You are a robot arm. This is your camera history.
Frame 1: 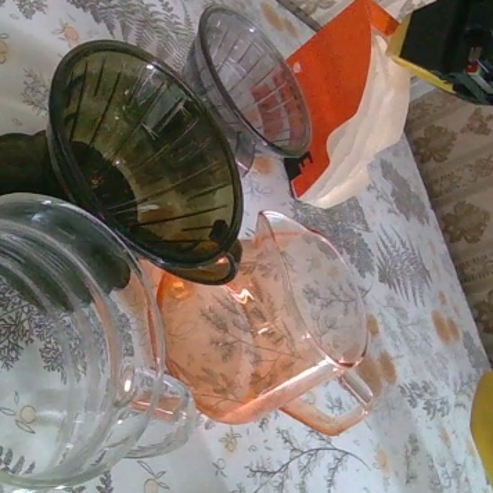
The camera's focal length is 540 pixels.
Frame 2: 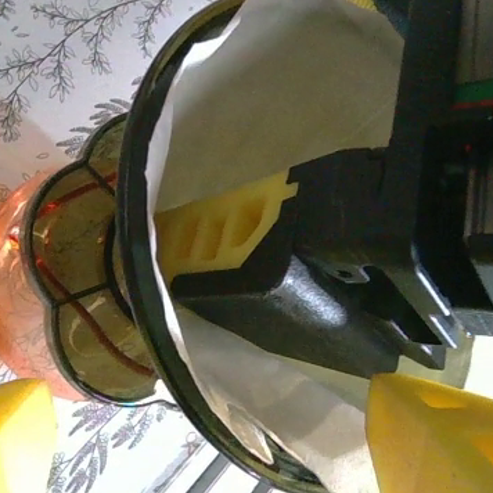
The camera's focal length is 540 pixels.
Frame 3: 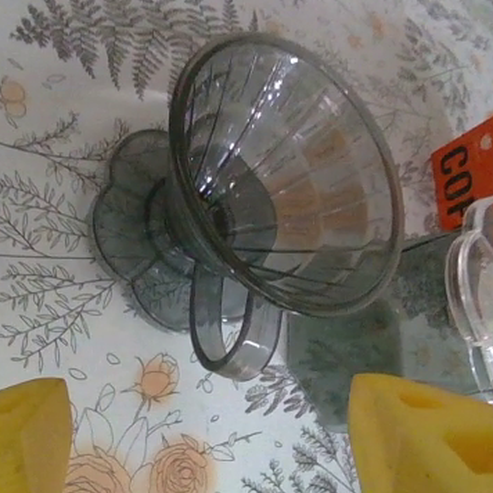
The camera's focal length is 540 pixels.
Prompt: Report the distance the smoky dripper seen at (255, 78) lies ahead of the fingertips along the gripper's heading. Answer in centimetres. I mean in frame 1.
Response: 30 cm.

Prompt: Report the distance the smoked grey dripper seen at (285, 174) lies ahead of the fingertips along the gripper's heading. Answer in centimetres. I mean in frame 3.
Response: 14 cm.

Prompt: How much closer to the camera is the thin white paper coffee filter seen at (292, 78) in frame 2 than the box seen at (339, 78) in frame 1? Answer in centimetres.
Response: 33 cm.

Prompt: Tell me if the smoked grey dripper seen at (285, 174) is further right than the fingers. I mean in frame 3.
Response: Yes.

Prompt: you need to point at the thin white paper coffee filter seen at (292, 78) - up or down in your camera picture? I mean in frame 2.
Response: Up.

